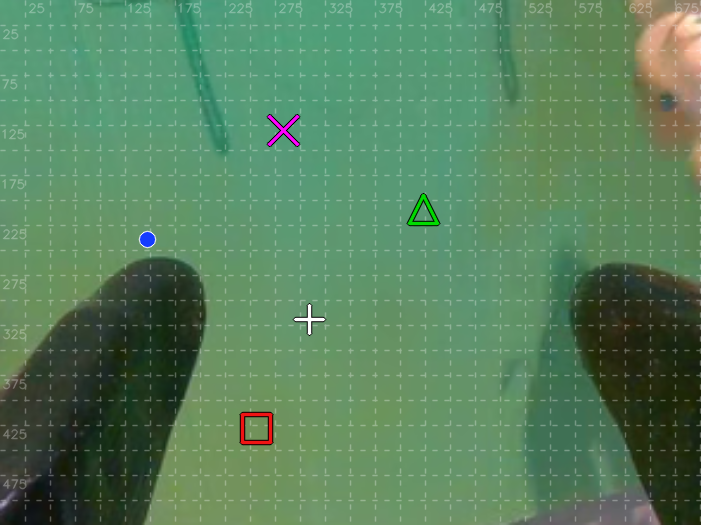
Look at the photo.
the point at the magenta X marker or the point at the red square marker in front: The point at the magenta X marker.
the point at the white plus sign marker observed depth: 23.5 centimetres.
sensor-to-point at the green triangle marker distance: 22.0 centimetres.
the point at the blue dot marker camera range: 20.0 centimetres.
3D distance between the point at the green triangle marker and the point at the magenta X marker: 5.8 centimetres.
